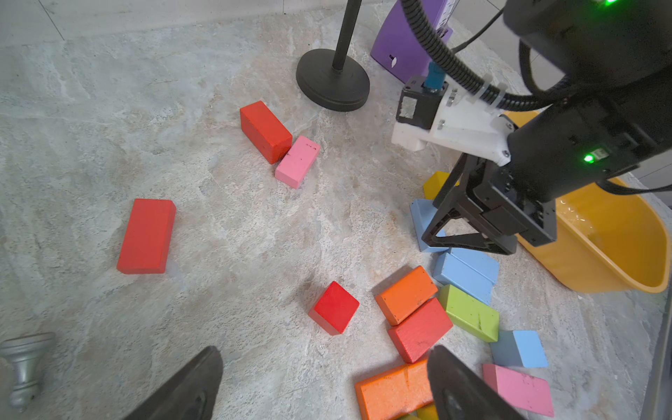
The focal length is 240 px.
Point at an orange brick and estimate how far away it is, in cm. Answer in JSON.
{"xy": [414, 289], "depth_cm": 22.6}
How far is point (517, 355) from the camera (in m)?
0.21
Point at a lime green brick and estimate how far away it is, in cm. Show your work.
Location: (472, 315)
Endpoints: (461, 328), (477, 300)
Apparent size = sqrt((477 - 461)^2 + (328 - 300)^2) = 32 px
True size ≈ 3.2 cm
Depth = focal length * true size / apparent size = 240 * 3.2 / 32 = 24.0 cm
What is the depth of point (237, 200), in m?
0.24
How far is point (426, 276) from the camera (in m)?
0.23
